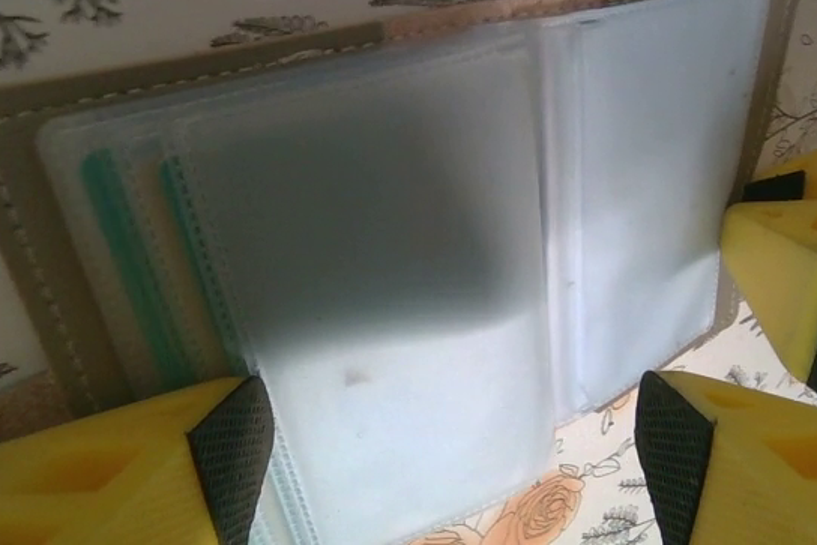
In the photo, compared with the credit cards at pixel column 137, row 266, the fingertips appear lower.
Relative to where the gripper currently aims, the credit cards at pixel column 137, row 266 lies 4.6 cm to the left and 2.4 cm up.
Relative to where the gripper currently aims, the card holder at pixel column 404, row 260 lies 0.8 cm to the left and 1.5 cm up.
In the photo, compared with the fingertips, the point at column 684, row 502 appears lower.
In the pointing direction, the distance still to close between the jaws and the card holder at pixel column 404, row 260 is 1.7 cm.
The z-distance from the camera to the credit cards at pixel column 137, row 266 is 8.5 cm.
